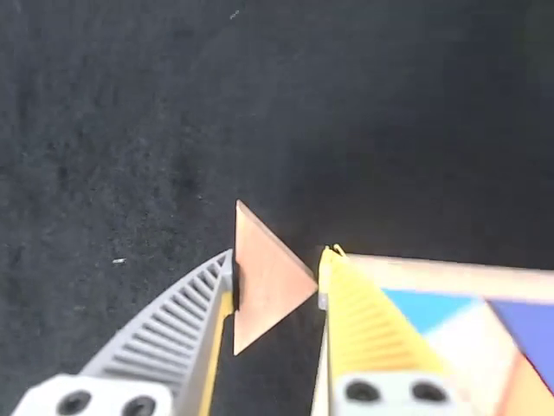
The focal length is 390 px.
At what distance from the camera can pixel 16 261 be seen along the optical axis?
0.151 meters

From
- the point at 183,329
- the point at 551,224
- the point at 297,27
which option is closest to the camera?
the point at 183,329

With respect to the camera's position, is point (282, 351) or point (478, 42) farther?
point (282, 351)

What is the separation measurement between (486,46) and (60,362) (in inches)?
7.93

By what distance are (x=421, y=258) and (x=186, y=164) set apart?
98mm

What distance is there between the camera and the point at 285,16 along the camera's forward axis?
0.421 feet

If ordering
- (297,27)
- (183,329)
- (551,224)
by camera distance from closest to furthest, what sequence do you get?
(183,329)
(297,27)
(551,224)

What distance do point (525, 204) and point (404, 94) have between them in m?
0.065

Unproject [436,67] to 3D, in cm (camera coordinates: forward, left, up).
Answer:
(13.5, -5.8, 4.6)

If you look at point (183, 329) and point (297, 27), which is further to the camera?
point (297, 27)

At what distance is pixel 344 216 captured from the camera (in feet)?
0.492

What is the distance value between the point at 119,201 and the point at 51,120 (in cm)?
3.5

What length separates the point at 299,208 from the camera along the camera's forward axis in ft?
0.487

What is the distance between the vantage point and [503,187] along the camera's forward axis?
0.489ft

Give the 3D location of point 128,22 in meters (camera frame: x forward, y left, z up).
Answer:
(0.127, 0.045, 0.058)

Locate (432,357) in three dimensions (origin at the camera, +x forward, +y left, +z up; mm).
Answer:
(84, -35, -33)

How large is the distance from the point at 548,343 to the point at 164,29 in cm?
19.2

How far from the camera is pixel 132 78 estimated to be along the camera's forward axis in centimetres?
13.3

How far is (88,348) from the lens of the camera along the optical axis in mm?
163

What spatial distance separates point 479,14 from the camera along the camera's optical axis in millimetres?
130

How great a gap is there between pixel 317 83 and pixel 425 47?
0.038 metres

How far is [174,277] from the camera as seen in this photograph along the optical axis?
0.155 metres

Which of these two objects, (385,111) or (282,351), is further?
(282,351)
